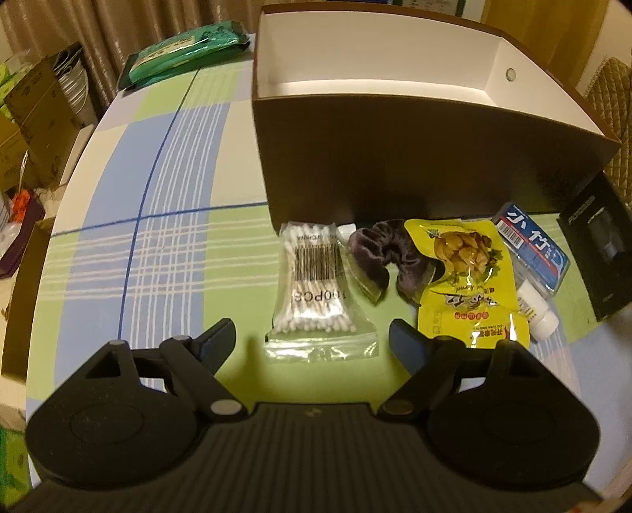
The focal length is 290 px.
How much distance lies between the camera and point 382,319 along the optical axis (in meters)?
0.196

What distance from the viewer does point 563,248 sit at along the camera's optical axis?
226 millimetres

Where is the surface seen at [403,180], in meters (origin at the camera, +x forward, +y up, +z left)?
(0.186, 0.048, -0.061)

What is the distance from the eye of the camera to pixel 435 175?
18.4 cm

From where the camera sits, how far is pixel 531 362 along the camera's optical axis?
70 millimetres

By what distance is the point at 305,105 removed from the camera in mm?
131

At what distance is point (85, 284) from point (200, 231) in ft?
0.397

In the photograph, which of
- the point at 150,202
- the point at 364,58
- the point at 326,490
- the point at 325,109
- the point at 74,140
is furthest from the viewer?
the point at 74,140

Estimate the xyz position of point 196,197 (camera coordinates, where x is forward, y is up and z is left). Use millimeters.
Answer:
(249, 49, 104)

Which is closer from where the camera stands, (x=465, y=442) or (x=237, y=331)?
(x=465, y=442)

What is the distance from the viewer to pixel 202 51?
35.7 cm

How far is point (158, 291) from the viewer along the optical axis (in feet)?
0.669

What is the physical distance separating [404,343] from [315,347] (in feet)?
0.263

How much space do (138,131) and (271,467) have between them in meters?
0.388

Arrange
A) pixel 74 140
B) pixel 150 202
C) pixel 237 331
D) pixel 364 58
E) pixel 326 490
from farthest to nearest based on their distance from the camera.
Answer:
pixel 74 140 > pixel 364 58 > pixel 150 202 > pixel 237 331 > pixel 326 490

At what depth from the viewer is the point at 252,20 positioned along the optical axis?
1025 mm

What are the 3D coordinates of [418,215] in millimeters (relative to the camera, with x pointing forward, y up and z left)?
(227, 30, -86)

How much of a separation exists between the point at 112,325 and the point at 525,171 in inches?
13.70

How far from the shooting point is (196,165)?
0.270 meters

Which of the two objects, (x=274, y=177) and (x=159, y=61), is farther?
(x=159, y=61)

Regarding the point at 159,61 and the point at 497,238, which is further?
the point at 159,61

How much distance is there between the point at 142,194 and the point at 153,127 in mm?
117

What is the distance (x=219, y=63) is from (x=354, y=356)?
1.521ft
